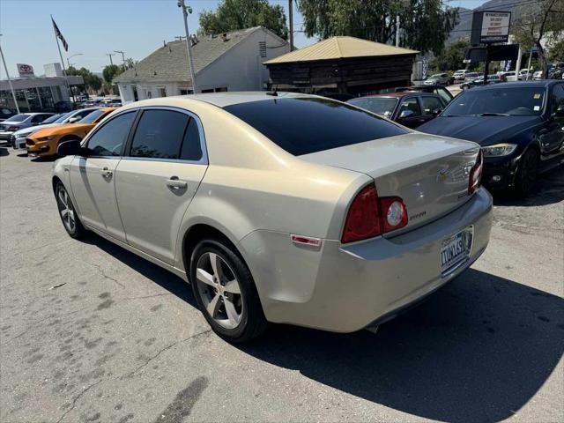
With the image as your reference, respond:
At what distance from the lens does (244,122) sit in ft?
8.89

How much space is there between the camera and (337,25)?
34.8 meters

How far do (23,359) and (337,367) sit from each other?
222cm

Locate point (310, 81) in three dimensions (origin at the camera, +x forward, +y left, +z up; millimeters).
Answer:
(18547, -1293, 5867)

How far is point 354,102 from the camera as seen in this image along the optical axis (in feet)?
31.6

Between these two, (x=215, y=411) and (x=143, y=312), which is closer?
(x=215, y=411)

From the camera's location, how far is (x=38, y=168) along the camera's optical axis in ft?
40.1

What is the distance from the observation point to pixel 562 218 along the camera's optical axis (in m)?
4.89

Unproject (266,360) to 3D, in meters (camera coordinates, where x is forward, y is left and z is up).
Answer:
(2.70, 0.10, -0.98)

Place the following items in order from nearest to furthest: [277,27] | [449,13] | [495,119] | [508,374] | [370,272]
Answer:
1. [370,272]
2. [508,374]
3. [495,119]
4. [449,13]
5. [277,27]

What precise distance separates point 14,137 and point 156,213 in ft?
55.0

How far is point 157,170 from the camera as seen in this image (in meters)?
3.14

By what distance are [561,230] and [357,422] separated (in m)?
3.73

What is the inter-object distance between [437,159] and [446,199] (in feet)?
0.89

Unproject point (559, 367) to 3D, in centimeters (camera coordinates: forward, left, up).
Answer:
(245, -165, -93)

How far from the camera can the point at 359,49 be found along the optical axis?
17.9m

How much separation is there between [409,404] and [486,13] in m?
19.9

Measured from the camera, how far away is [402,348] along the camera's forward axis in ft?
8.87

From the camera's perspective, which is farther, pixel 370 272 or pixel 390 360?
pixel 390 360

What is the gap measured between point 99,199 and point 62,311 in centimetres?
109

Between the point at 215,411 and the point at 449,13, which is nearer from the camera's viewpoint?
the point at 215,411

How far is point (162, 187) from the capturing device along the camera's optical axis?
3057 millimetres

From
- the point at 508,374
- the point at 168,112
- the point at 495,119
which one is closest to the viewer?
the point at 508,374
